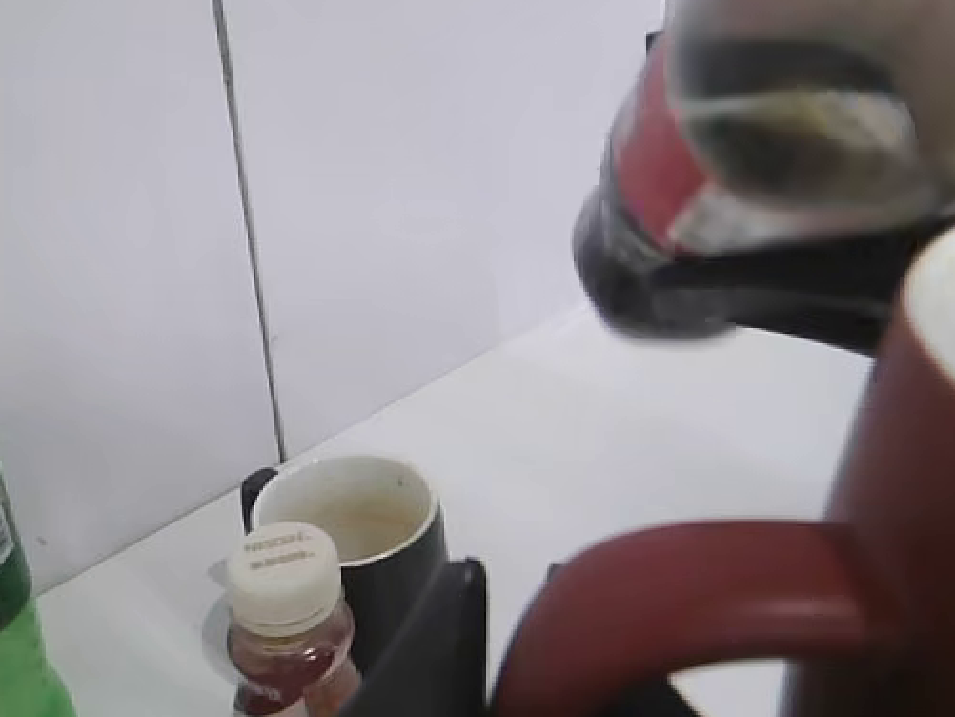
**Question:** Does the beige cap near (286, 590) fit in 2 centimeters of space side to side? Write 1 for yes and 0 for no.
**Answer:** 0

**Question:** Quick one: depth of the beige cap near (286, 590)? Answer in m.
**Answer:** roughly 0.268 meters

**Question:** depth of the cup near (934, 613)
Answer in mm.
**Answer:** roughly 75 millimeters

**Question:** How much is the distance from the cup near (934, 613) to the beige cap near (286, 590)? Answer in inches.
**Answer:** roughly 8.6 inches

